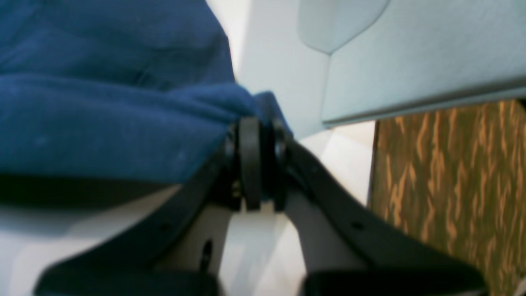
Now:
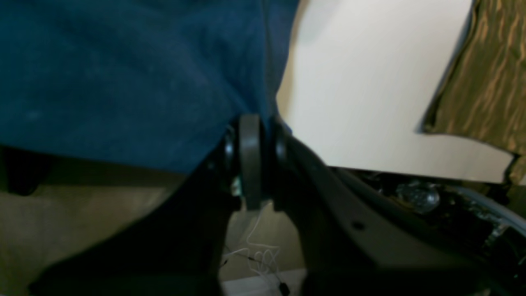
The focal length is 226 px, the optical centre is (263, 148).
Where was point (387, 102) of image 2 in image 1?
out of view
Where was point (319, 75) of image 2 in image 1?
out of view
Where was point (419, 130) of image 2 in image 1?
out of view
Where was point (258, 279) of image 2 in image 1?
out of view
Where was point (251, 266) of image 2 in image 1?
out of view
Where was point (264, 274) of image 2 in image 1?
out of view
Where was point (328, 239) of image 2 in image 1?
on the gripper
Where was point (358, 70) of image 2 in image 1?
out of view
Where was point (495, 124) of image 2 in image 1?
out of view
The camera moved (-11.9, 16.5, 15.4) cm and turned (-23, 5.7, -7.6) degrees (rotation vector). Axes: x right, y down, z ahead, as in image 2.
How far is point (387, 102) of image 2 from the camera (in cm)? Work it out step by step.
Same point in image 1: out of view, so can't triangulate
Depth ≈ 23.3 cm
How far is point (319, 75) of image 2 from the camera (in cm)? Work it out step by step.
Same point in image 1: out of view, so can't triangulate
Depth ≈ 18.5 cm
